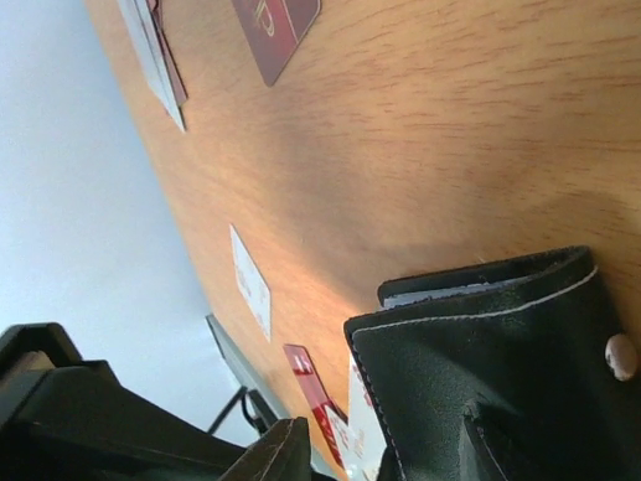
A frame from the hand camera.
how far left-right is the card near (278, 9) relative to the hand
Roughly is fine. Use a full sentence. For the fingers to line up with the card near (278, 9), the hand should shift 3 centimeters left.
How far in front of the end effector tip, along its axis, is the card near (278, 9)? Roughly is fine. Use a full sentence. The forward offset of the card near (278, 9) from the gripper's fingertips along the gripper's pointing direction is 7 centimeters.
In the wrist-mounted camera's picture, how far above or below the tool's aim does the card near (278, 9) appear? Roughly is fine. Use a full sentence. In the tool frame, the up-or-down offset from the tool line to the card near (278, 9) is 8 centimeters up.
